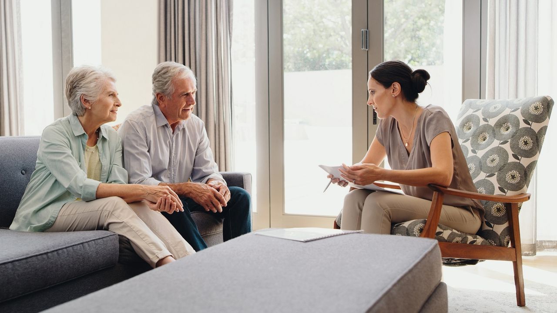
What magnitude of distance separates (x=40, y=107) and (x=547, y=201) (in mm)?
4269

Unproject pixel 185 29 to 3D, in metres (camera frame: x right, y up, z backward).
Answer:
(-0.79, 1.07, -3.97)

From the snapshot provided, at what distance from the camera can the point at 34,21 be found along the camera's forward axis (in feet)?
14.1

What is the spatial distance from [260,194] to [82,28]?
2242mm

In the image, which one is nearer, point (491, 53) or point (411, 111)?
point (411, 111)

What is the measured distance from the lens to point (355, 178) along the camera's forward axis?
2.11 meters

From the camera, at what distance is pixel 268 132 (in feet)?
13.0

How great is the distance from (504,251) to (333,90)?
1947 millimetres

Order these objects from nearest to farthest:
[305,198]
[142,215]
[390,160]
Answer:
[142,215]
[390,160]
[305,198]

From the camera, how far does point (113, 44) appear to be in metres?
4.11

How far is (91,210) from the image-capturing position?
1977 millimetres

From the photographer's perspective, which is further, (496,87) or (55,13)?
(55,13)

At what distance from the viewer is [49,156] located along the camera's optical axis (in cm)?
203

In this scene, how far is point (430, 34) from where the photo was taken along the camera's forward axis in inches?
137

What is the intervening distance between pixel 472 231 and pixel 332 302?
4.58ft

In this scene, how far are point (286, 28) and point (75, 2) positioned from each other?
2.04 metres

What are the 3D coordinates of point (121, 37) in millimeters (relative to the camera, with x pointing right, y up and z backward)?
(-1368, 1039, -4098)

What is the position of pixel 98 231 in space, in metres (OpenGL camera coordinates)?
(-0.73, -0.30, -1.92)

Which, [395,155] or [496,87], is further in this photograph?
[496,87]

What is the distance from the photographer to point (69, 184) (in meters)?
1.98

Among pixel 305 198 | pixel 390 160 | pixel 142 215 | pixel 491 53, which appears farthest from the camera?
pixel 305 198

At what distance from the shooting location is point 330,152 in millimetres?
3828

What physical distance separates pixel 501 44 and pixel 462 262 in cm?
177
